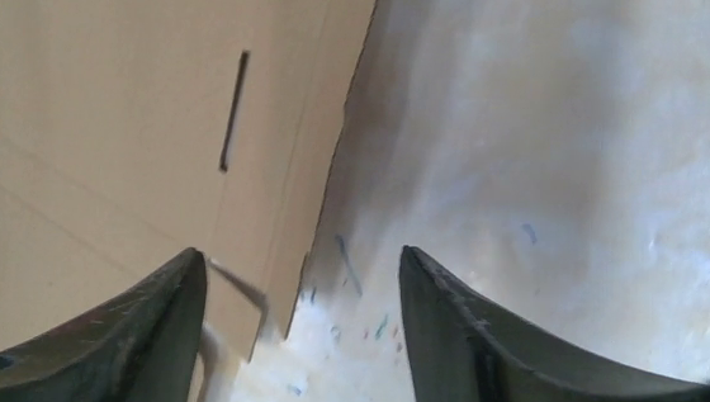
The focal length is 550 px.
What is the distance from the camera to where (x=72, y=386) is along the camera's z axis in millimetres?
63

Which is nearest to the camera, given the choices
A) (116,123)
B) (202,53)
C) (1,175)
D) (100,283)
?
(202,53)

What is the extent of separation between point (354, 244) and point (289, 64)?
7.1 centimetres

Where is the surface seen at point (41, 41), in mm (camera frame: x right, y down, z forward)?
(-158, -80, 261)

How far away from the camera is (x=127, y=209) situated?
25.4 cm

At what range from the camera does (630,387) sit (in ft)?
0.213

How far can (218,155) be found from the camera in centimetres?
22.5

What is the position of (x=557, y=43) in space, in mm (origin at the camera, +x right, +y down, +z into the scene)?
(60, -47, 165)

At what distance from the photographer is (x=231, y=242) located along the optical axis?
230 mm

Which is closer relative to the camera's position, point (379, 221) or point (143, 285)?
point (143, 285)

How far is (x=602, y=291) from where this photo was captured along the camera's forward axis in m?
0.172

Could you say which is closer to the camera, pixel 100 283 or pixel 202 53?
pixel 202 53

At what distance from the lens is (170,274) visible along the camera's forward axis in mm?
117

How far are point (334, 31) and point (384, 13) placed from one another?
0.060ft

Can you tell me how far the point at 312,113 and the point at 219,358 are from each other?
0.120 m

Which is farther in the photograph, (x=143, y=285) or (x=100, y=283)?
(x=100, y=283)

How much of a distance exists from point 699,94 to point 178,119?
0.613ft

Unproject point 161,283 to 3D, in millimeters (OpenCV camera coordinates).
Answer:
(-40, 17, 110)

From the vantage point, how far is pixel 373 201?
19.9cm

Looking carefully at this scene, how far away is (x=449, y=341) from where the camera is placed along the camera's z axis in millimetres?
98

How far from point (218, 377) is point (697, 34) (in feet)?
0.720

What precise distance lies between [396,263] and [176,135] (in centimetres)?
11.0

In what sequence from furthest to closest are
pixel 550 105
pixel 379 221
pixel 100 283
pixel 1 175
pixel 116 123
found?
pixel 1 175
pixel 100 283
pixel 116 123
pixel 379 221
pixel 550 105
